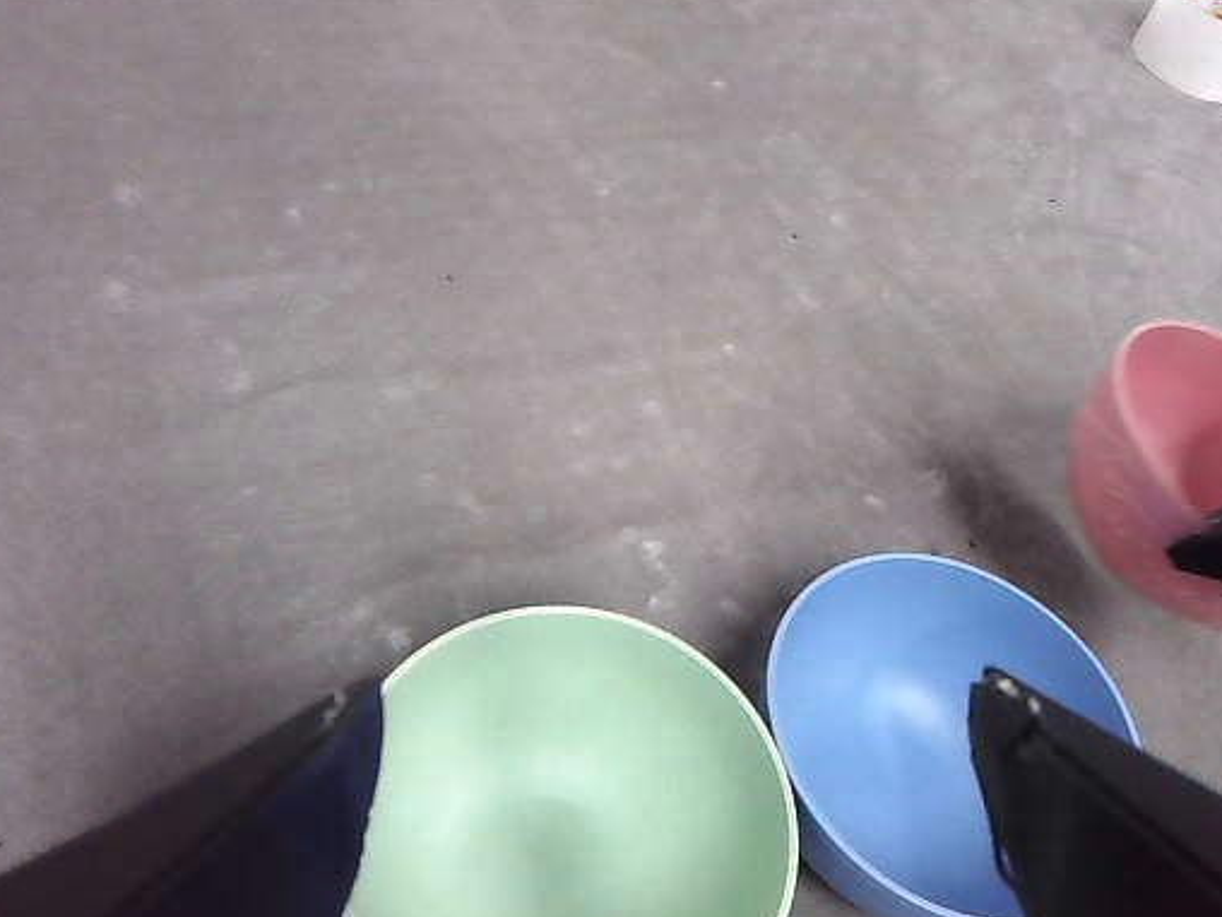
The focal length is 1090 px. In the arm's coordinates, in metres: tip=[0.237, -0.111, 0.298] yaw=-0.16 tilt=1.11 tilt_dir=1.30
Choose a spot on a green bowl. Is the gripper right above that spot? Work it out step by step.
Green bowl: pixel (568, 833)
Spot straight below the gripper: below the image
Error right in the image ≈ 0.022 m
Error up in the image ≈ 0.116 m
Image right, in the arm's axes = (cos(yaw), sin(yaw)) = (cos(-0.16), sin(-0.16)) = (0.987, -0.159)
Image up, in the arm's axes = (-sin(yaw), cos(yaw)) = (0.159, 0.987)
Move = error right · image right + error up · image up = 0.022 · (0.987, -0.159) + 0.116 · (0.159, 0.987) = (0.040, 0.111) m
New position = tip + move = (0.237, -0.111) + (0.040, 0.111) = (0.277, 0.000) m
Distance to move = √(0.040² + 0.111²) = 0.118 m
Lined up (within 0.02 m)? 0.118 ≥ 0.02, so no
